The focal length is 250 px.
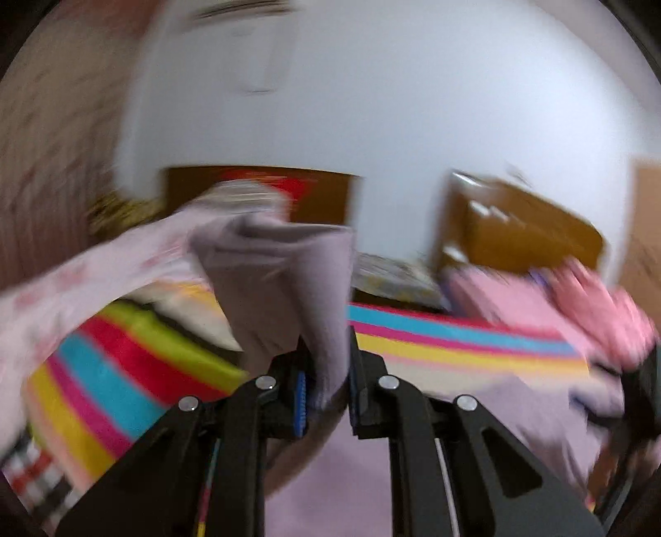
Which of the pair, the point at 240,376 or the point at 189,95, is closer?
the point at 240,376

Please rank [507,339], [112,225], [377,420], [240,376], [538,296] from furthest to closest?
[112,225] → [538,296] → [507,339] → [240,376] → [377,420]

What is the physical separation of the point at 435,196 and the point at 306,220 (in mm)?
851

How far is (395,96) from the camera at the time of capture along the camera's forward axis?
1.301m

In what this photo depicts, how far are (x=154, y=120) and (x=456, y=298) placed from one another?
2.522 metres

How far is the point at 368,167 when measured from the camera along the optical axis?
1.483 m

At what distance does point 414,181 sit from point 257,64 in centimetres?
136.0

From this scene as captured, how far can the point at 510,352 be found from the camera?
1.483 feet

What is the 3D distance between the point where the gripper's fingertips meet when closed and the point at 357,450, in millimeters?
194

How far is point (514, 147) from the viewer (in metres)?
1.279

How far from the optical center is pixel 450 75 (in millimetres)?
1188

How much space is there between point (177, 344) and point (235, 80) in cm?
181.7

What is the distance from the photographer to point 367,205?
1.565 meters

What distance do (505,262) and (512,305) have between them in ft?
1.857

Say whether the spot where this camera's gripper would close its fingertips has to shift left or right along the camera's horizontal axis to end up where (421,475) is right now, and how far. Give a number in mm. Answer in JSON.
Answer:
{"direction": "right", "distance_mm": 21}

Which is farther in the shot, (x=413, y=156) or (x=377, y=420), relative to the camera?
(x=413, y=156)

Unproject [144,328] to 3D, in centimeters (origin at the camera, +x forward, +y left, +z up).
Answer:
(32.7, 29.7, -9.1)

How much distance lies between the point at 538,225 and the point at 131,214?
2.844m

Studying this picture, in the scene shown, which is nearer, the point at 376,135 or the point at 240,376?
the point at 240,376

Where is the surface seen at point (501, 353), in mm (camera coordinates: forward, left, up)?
(444, -376, -178)

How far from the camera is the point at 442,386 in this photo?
353 mm

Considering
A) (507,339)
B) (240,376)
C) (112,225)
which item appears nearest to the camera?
(240,376)

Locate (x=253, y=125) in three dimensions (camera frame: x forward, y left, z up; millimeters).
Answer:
(1452, 500, 973)

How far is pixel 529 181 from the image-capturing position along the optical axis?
52.63 inches

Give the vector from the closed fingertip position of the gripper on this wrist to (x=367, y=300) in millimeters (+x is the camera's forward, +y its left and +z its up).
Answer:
(1162, -197, -112)

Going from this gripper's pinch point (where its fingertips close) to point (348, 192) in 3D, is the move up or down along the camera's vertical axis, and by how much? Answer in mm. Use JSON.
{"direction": "up", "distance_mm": 526}

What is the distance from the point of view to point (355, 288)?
128.5 cm
